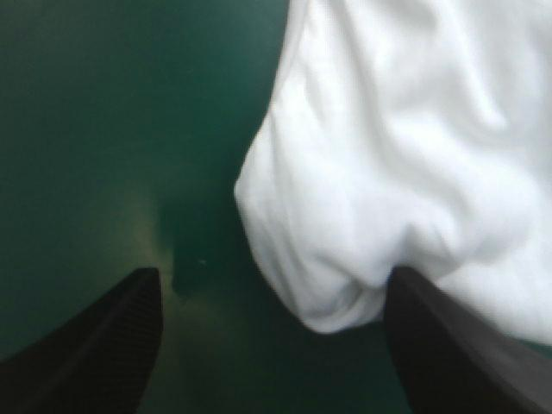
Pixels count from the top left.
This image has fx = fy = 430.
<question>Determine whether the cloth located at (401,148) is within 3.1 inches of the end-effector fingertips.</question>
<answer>yes</answer>
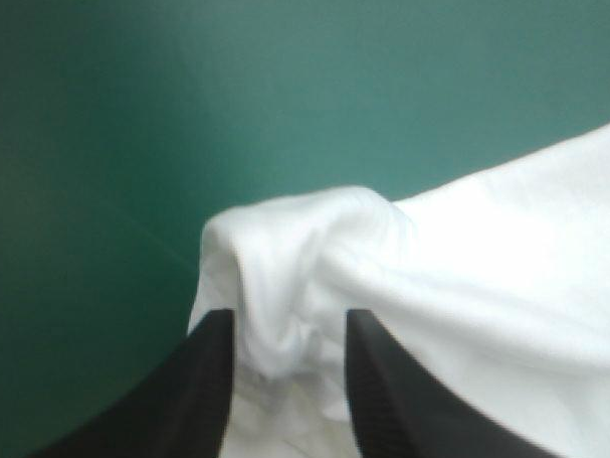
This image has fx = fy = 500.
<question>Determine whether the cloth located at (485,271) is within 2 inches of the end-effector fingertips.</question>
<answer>no</answer>
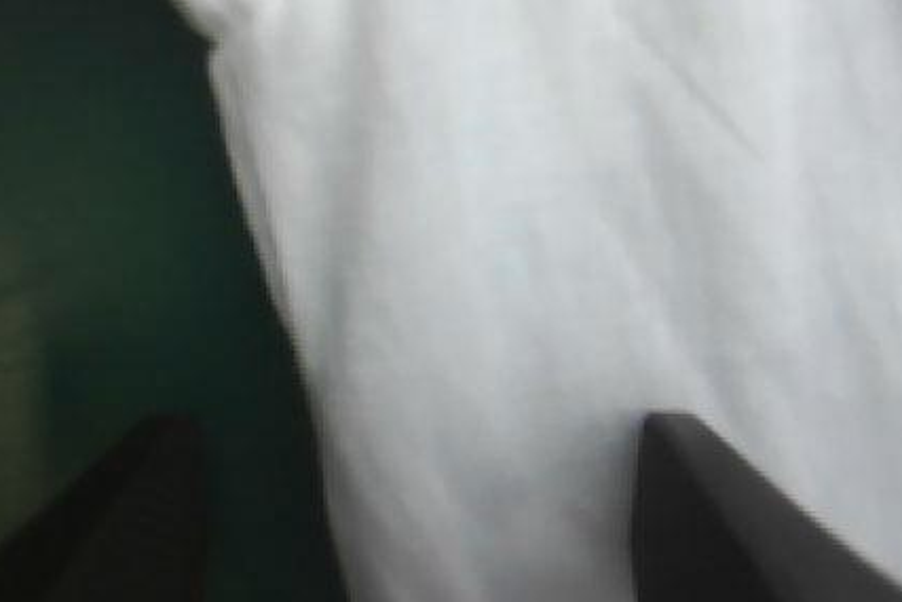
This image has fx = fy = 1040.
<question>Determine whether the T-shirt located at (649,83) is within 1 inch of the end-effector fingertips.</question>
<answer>no</answer>
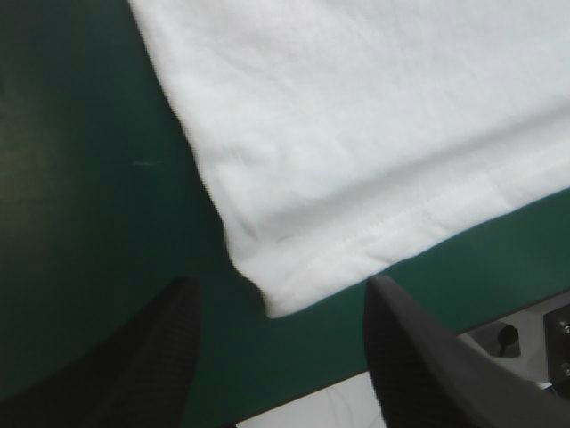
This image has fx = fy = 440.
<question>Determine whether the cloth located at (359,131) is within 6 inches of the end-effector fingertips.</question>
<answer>yes</answer>
